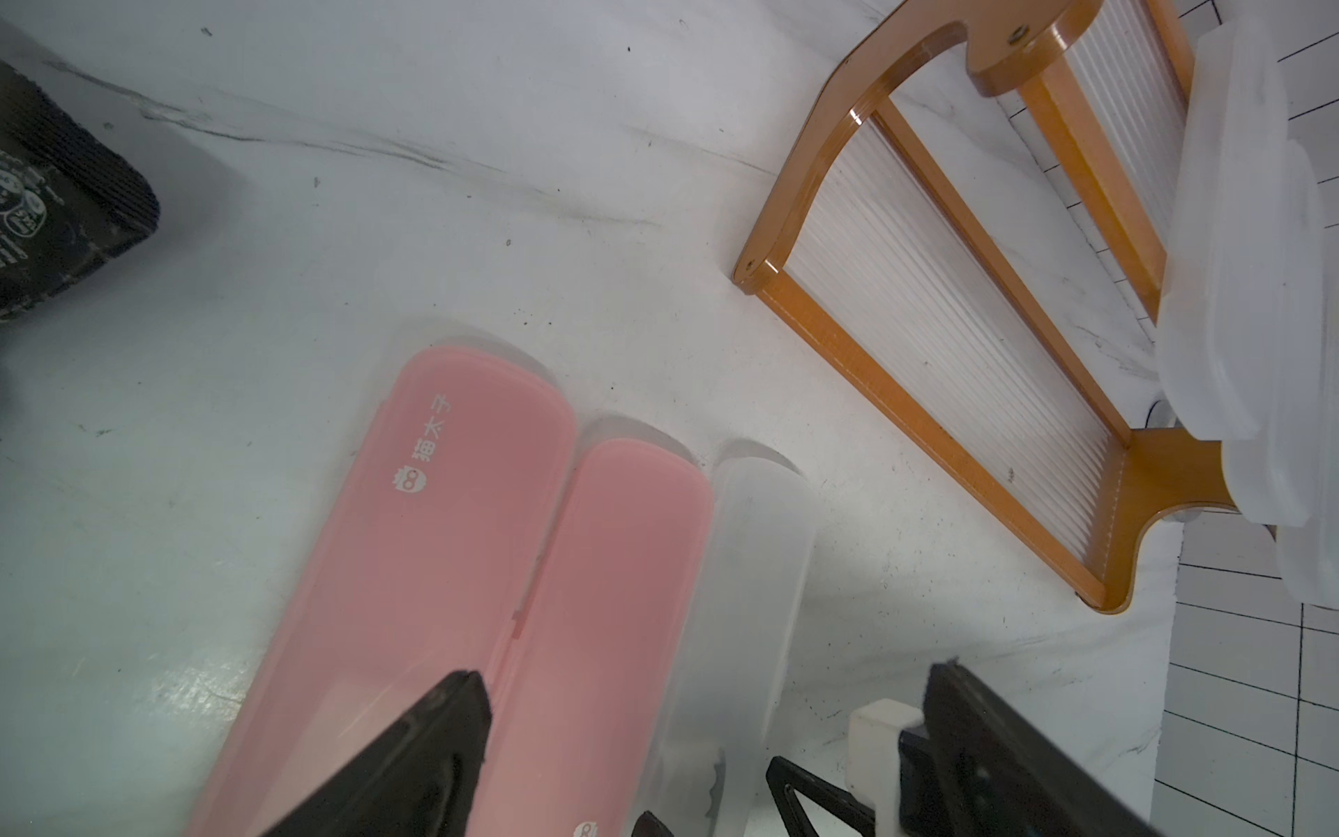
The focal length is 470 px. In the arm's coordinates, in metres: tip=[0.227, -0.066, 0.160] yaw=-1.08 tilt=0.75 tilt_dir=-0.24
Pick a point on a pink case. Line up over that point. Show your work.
Pink case: pixel (406, 600)
Spot straight below the gripper: (526, 555)
Offset right in the image ≈ -0.047 m
Offset up in the image ≈ -0.012 m
Image right, in the arm's axes = (cos(yaw), sin(yaw)) = (cos(-1.08), sin(-1.08)) = (0.471, -0.882)
Image up, in the arm's axes = (-sin(yaw), cos(yaw)) = (0.882, 0.471)
Move = offset right · image right + offset up · image up = -0.047 · (0.471, -0.882) + (-0.012) · (0.882, 0.471) = (-0.033, 0.036) m
New position = tip + move = (0.227, -0.066) + (-0.033, 0.036) = (0.194, -0.030) m
Length of the move = √((-0.033)² + 0.036²) = 0.049 m
Lined up before the move (within 0.02 m)? 0.049 ≥ 0.02, so no
